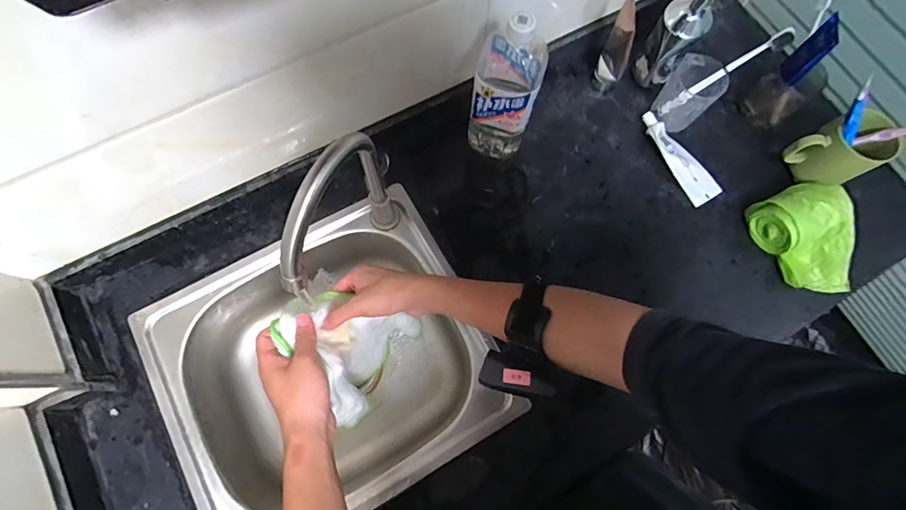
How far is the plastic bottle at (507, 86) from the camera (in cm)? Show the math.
Endpoints: (529, 14), (483, 155)
True size ≈ 19.3 cm
Size in the image = sqrt((529 - 483)^2 + (155 - 14)^2) = 148 px
Focal length ≈ 440 px
Depth = focal length * true size / size in the image = 440 * 19.3 / 148 = 57.4 cm
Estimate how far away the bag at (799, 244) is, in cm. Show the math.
Endpoints: (747, 233), (856, 233)
True size ≈ 14.9 cm
Size in the image = 856 - 747 = 109 px
Depth = focal length * true size / size in the image = 440 * 14.9 / 109 = 60.1 cm
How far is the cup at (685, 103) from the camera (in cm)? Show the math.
Endpoints: (656, 118), (719, 61)
True size ≈ 12.7 cm
Size in the image = sqrt((719 - 656)^2 + (118 - 61)^2) = 85 px
Depth = focal length * true size / size in the image = 440 * 12.7 / 85 = 65.7 cm
